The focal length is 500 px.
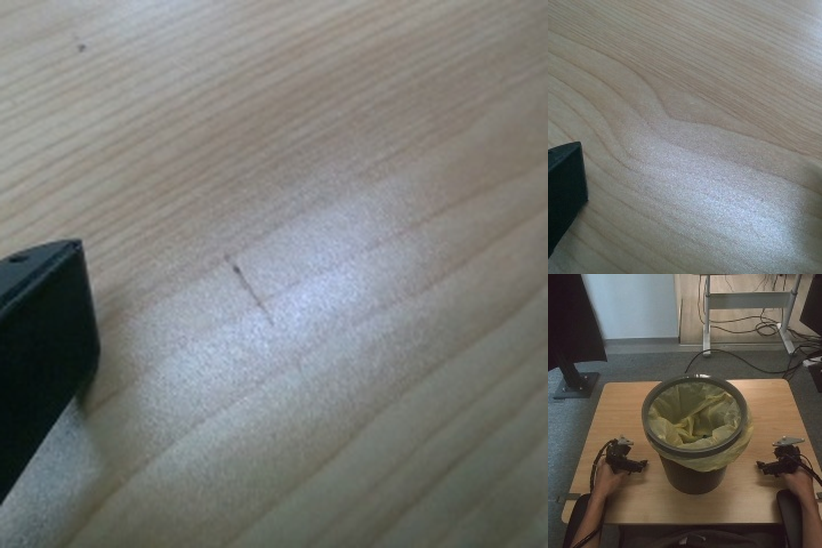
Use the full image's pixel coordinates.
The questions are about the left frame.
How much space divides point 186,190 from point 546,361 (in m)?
0.082

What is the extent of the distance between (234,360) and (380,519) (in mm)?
39

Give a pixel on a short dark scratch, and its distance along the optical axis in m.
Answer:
[254,288], 0.101 m

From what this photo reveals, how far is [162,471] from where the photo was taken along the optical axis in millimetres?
90

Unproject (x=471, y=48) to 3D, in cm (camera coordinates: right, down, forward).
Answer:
(4.9, -5.6, 12.0)

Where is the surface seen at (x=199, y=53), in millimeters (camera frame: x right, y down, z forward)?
(-18, -54, 122)

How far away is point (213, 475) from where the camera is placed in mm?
89

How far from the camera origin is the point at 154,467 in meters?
0.090

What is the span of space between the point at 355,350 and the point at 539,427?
0.122 feet

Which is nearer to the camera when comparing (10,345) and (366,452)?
(10,345)

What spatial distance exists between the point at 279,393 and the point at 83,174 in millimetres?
64

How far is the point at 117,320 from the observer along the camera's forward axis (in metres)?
0.100

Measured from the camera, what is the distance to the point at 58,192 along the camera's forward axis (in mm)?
110

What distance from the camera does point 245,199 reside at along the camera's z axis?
108mm

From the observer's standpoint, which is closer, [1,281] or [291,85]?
[1,281]

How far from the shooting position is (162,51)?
4.82 inches

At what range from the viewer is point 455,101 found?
0.114 meters
